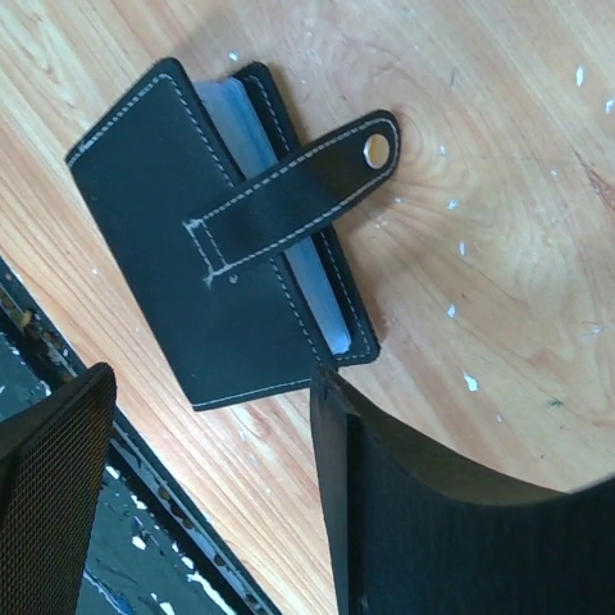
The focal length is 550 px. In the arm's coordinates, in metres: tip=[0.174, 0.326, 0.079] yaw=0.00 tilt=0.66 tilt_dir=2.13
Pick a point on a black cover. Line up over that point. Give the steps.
Black cover: at (200, 223)
Going straight down, the gripper lands at: (254, 335)
Gap right in the picture ≈ -0.016 m
Gap up in the picture ≈ 0.036 m
Picture right, in the arm's axes = (cos(yaw), sin(yaw)) = (cos(0.00), sin(0.00)) = (1.000, 0.000)
Picture up, in the arm's axes = (-sin(yaw), cos(yaw)) = (0.000, 1.000)
Move = gap right × picture right + gap up × picture up = -0.016 × (1.000, 0.000) + 0.036 × (0.000, 1.000) = (-0.016, 0.036) m
Target = tip + move = (0.174, 0.326) + (-0.016, 0.036) = (0.158, 0.362) m
Distance to move = √((-0.016)² + 0.036²) = 0.039 m
Lined up to begin with (within 0.02 m)? 0.039 ≥ 0.02, so no
